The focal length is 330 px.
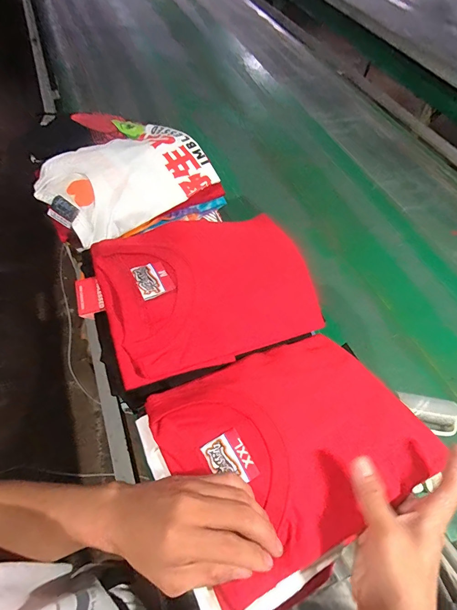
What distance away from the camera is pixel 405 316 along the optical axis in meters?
0.78

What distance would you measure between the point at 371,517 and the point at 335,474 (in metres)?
0.05

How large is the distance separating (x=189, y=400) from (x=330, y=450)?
15.6 cm

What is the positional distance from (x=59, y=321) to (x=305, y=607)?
1.54 meters

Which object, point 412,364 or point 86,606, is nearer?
point 86,606

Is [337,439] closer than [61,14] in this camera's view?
Yes

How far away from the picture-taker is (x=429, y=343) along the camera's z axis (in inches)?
29.03

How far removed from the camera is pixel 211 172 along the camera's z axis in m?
0.60

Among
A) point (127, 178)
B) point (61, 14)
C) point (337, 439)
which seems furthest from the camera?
point (61, 14)

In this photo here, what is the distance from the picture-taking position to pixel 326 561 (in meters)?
0.32

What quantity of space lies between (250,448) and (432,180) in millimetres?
1165

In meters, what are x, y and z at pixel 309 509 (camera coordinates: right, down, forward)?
(0.075, 0.189, 0.304)

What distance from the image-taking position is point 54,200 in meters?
0.54

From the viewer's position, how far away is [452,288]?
0.82 meters

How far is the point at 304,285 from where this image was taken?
0.46m

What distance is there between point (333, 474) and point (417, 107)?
82.00 inches

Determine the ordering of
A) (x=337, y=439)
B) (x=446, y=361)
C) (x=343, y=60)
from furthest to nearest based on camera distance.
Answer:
(x=343, y=60)
(x=446, y=361)
(x=337, y=439)

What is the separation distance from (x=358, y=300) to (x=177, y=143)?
1.754 ft

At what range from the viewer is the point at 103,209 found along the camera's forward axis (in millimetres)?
551

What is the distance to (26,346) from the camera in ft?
5.15

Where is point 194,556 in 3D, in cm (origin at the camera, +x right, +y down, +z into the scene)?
(-2.5, 18.2, 23.8)

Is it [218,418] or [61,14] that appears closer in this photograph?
[218,418]

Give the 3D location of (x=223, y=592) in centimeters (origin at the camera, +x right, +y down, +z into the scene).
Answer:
(-0.4, 24.3, 27.9)
